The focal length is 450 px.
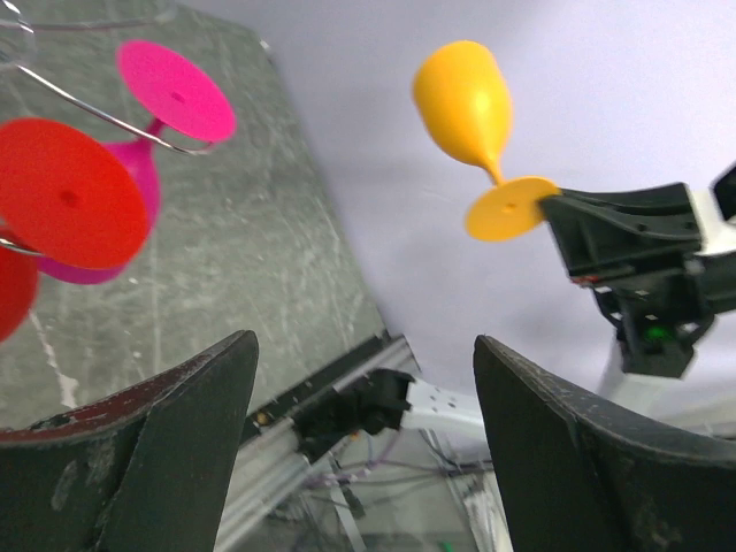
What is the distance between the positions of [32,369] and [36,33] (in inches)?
17.17

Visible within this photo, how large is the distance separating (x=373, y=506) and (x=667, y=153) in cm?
96.6

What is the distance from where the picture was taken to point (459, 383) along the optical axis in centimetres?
96.0

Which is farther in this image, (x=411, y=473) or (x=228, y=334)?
(x=411, y=473)

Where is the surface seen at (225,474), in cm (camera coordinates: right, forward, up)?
(-3.8, 11.9, -5.2)

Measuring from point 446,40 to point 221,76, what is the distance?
41.9 centimetres

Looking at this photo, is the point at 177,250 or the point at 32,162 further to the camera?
the point at 177,250

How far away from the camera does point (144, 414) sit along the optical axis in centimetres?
7.7

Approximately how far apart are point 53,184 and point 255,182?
621mm

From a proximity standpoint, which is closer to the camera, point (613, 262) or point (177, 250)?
point (613, 262)

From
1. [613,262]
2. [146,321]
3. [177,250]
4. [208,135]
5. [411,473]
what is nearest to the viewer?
[208,135]

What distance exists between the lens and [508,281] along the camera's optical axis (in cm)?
85.8

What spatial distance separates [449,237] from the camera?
89.4 cm

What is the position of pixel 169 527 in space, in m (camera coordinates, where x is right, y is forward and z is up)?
(-0.039, 0.087, -0.049)

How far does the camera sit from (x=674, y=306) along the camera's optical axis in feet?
1.429

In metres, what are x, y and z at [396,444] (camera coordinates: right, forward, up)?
(0.065, 1.003, -0.370)

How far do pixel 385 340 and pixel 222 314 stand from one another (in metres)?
0.407

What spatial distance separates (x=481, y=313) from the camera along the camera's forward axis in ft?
2.952

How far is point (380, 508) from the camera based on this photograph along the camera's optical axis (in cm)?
108.1

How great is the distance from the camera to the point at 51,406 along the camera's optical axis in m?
0.449

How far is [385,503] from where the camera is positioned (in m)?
1.064

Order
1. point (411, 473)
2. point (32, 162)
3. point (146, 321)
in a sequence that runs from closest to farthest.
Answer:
1. point (32, 162)
2. point (146, 321)
3. point (411, 473)

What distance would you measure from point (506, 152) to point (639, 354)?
0.462m
